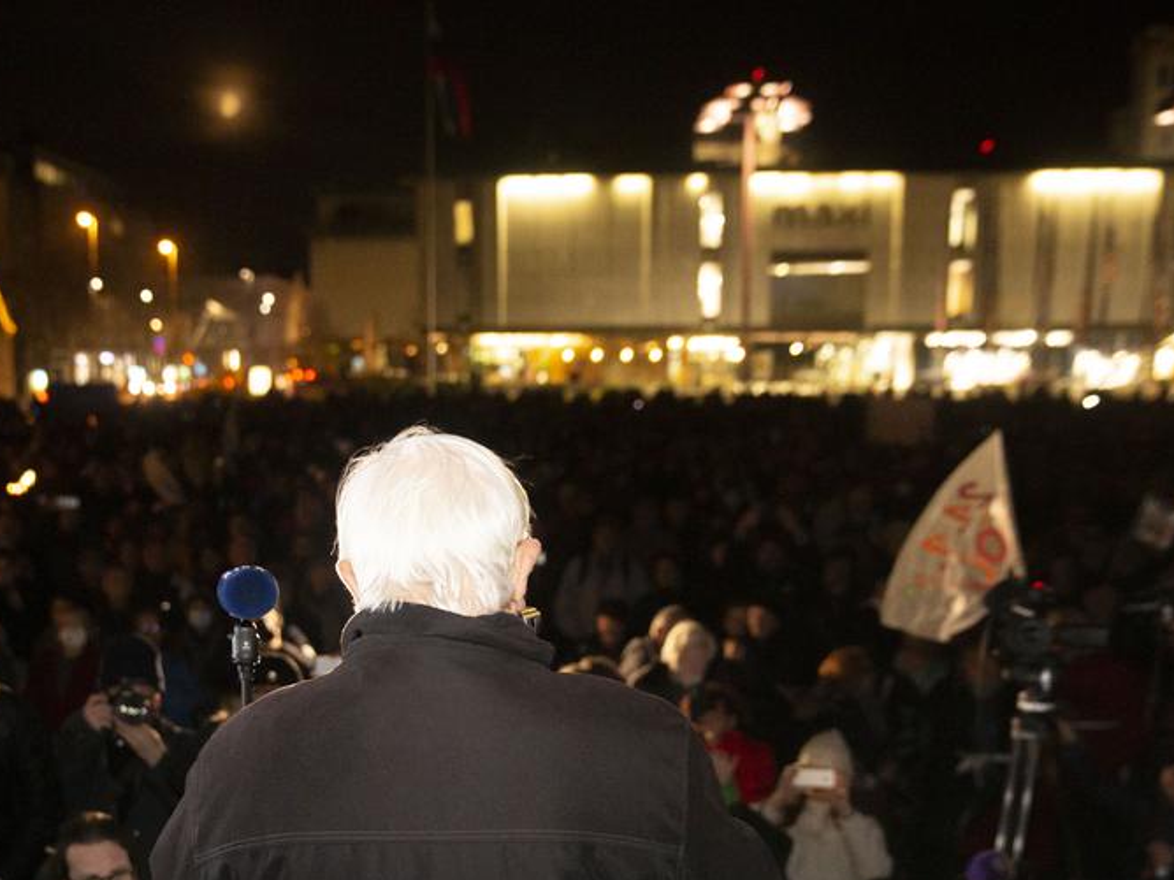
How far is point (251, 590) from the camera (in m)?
2.648
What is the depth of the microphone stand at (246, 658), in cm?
262.3
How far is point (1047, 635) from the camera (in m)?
4.566
